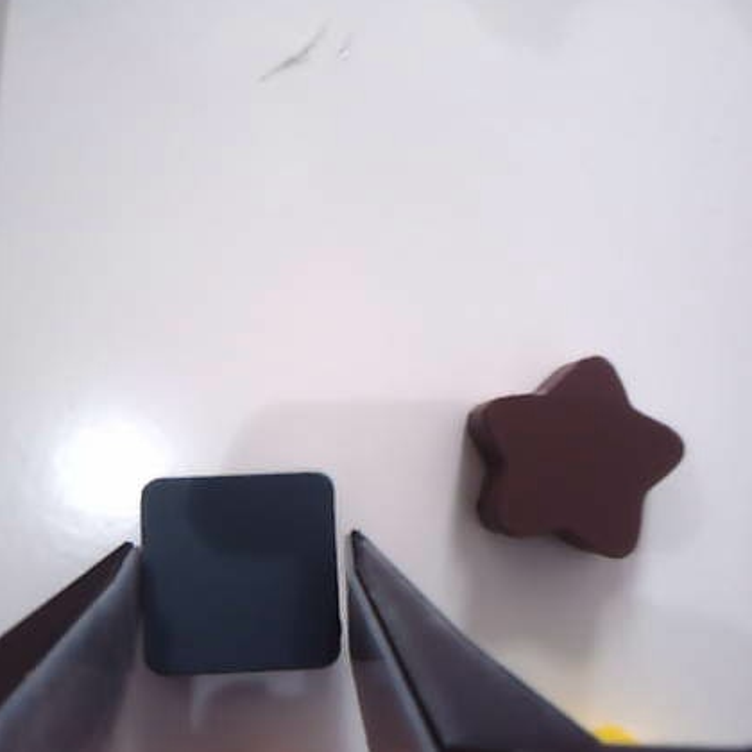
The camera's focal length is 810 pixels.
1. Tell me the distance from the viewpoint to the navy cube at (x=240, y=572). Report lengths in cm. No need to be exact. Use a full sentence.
From where the picture was taken, the navy cube at (x=240, y=572) is about 13 cm away.
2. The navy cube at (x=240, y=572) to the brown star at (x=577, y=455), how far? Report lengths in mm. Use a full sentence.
The Euclidean distance from the navy cube at (x=240, y=572) to the brown star at (x=577, y=455) measures 58 mm.
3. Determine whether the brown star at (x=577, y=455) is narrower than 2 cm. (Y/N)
N
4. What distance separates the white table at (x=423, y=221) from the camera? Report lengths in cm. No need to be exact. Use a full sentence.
From the viewpoint of this photo, the white table at (x=423, y=221) is 15 cm away.
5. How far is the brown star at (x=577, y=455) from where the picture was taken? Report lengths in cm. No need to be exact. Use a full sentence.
The camera is separated from the brown star at (x=577, y=455) by 13 cm.
